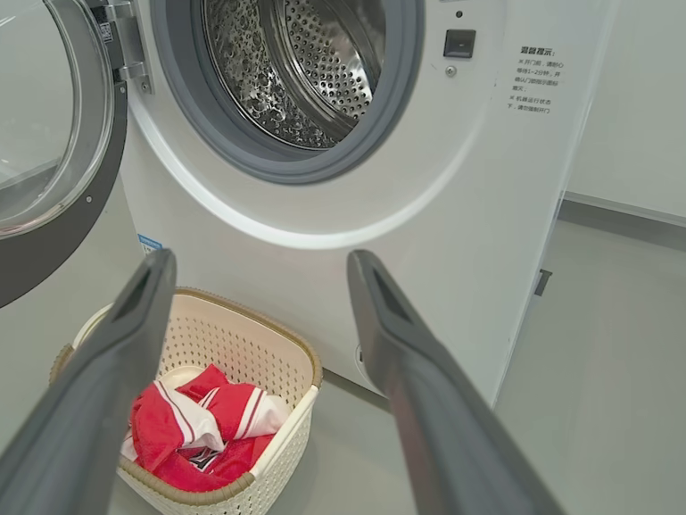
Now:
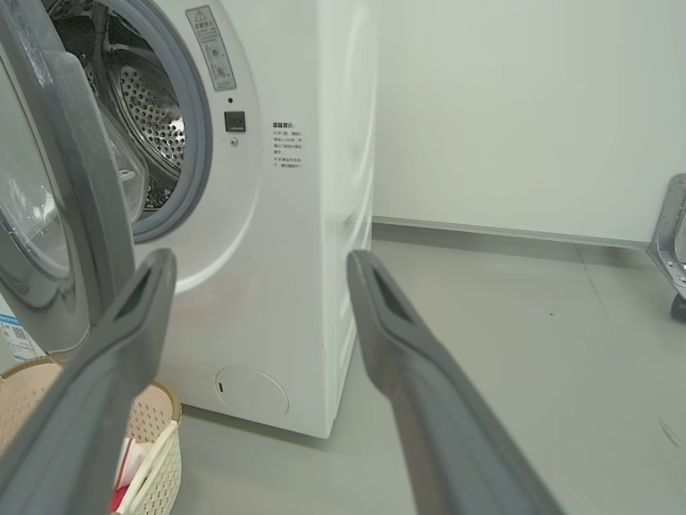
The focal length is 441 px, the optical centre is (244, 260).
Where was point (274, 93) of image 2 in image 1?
[532, 5]
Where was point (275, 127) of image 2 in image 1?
[523, 53]
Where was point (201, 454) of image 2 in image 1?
[333, 424]
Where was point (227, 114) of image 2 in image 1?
[449, 33]
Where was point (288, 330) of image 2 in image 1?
[465, 312]
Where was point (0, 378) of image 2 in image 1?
hidden
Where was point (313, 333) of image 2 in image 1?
[498, 322]
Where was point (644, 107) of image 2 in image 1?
out of view
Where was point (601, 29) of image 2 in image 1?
out of view
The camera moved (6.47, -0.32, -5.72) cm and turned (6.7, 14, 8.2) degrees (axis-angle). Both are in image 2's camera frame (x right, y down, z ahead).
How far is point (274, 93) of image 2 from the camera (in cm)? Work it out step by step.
Match in image 1: (532, 5)
Lens distortion: too large to triangulate
Depth ≈ 39.4 cm
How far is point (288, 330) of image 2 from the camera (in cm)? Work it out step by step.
Match in image 1: (465, 312)
Lens distortion: small
Without the rotation = (465, 312) rotated by (-6.7, -14, -8.2) degrees = (353, 336)
Shift in x = 353 - 288 = 65 px
Pixels from centre = 353 - 244 = 109 px
Depth = (focal length * move right - pixels from centre * move ahead) / shift = (441 * 6.47 - 109 * (-5.72)) / 65 = (2853.27 - (-623.48)) / 65 = 3476.75 / 65 = 53.5 cm
